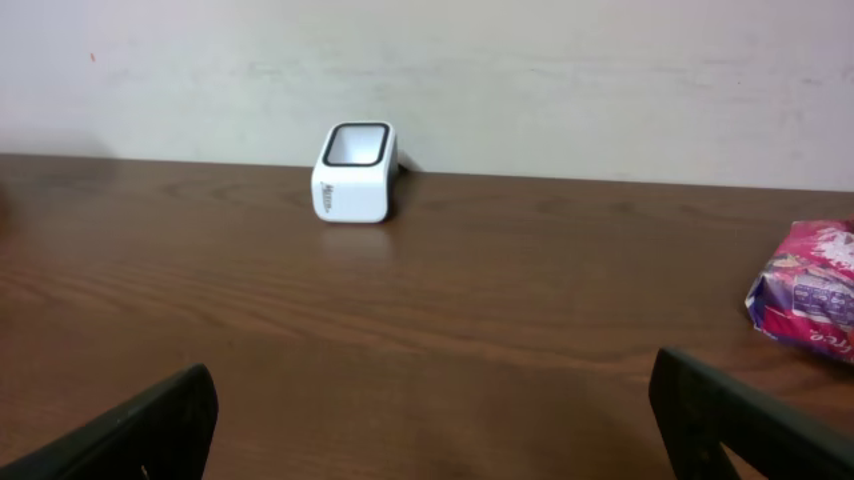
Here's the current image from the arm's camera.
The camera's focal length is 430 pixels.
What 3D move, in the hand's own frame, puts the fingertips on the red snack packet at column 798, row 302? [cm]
Right by 26.3 centimetres, down by 9.5 centimetres, forward by 18.6 centimetres
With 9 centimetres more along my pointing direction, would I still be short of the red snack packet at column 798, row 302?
Yes
